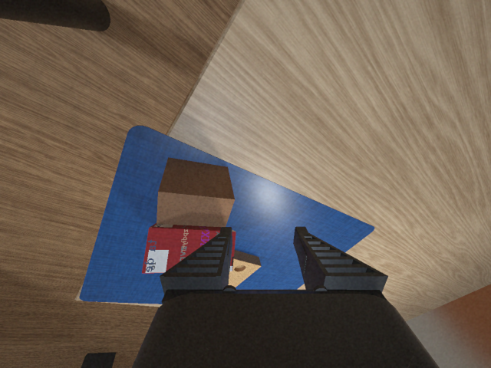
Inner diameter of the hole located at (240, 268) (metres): 0.021
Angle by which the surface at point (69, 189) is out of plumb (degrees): 90
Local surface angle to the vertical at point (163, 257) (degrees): 46
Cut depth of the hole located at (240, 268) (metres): 0.007
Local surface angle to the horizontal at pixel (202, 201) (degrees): 0
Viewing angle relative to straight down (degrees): 38
